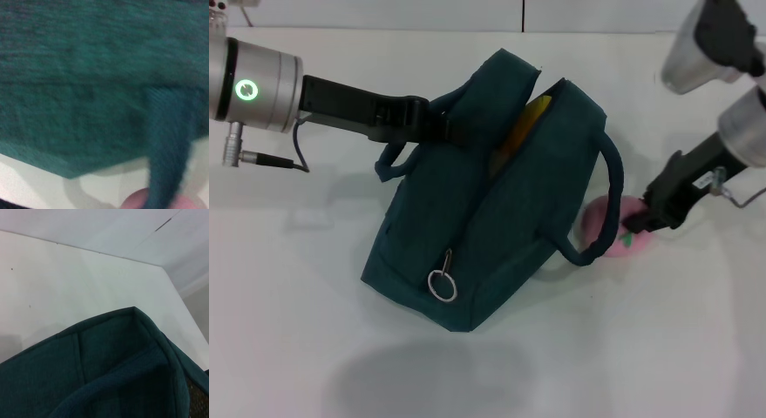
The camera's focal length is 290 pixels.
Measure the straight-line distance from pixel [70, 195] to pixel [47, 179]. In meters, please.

Around 0.026 m.

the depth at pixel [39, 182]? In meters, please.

Around 0.254 m.

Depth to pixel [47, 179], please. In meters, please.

That's 0.254 m.

